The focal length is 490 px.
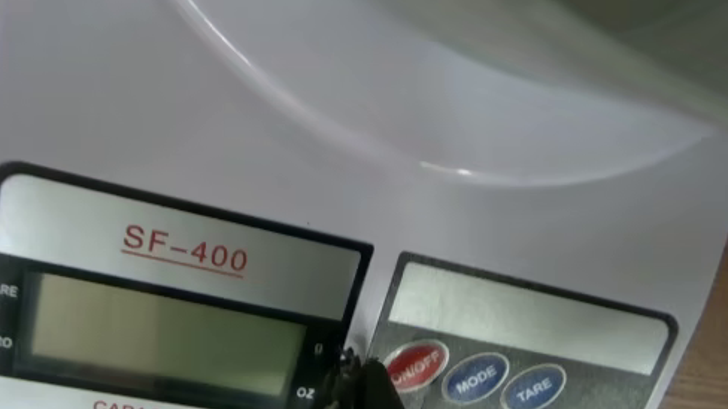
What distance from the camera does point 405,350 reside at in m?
0.10

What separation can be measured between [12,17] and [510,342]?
111 millimetres

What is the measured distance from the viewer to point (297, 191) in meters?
0.09

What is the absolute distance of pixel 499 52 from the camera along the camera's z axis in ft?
0.29

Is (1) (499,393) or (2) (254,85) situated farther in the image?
(1) (499,393)

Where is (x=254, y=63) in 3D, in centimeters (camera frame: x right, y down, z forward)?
(-1.9, -2.4, 8.3)

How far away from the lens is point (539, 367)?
0.11 meters

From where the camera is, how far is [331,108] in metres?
0.09

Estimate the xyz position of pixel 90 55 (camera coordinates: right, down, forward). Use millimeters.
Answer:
(-46, -25, 82)

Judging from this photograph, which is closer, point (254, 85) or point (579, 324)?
point (254, 85)

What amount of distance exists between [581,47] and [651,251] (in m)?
0.05

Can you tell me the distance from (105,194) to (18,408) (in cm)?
4.7

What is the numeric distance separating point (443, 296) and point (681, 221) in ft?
0.18

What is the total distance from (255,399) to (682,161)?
103 mm

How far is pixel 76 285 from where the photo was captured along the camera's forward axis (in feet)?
0.29

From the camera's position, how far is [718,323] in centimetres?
13.6

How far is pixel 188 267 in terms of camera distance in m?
0.09

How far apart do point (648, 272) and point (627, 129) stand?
3.3 cm

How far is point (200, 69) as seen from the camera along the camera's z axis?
0.08m

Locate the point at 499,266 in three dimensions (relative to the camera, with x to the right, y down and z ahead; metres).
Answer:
(0.028, 0.013, 0.099)
